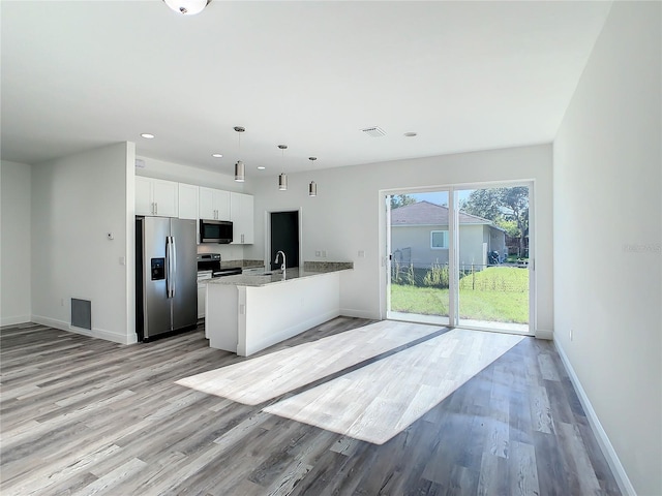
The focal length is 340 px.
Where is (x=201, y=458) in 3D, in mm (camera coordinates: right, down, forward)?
(-814, 1320, 2119)

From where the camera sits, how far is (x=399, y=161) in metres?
5.59

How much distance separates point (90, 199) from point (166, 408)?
12.1ft

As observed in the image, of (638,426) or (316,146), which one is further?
(316,146)

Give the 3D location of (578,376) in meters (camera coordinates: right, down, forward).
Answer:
(2.17, 1.13, 2.96)

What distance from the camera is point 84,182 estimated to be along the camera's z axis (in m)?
5.02

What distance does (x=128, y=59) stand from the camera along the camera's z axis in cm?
246

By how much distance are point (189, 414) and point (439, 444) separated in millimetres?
1871

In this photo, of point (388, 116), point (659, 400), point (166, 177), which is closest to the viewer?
point (659, 400)

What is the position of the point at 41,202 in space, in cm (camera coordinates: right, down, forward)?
(-482, -77, 564)

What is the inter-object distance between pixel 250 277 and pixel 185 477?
275cm

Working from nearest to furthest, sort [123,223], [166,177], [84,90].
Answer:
[84,90] < [123,223] < [166,177]

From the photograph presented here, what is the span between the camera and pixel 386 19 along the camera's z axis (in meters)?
2.03

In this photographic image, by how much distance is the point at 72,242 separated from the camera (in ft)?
17.0

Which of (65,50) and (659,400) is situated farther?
(65,50)

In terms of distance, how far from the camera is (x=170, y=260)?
4879 millimetres

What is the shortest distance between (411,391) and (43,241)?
6211mm

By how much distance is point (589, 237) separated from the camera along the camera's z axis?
257 centimetres

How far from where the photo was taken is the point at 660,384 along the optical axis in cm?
142

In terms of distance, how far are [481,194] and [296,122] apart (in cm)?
305

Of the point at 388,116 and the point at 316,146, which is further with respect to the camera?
the point at 316,146

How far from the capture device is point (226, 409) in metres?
2.73

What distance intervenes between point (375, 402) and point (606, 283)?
73.8 inches
